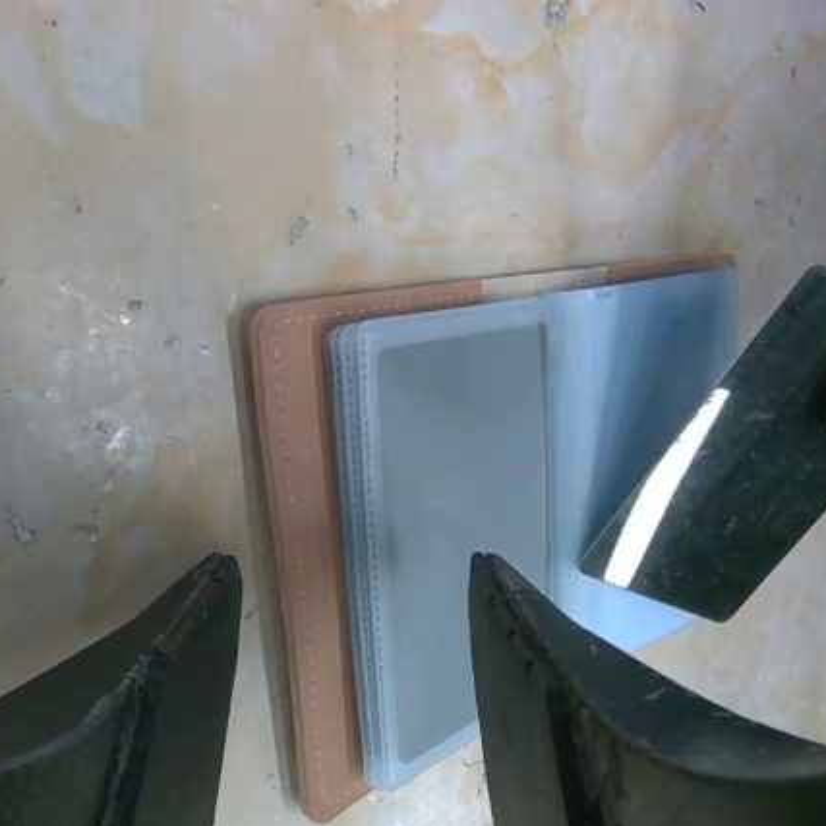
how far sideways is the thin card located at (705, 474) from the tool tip right by 83 mm
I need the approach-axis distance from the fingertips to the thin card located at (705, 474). 43 mm
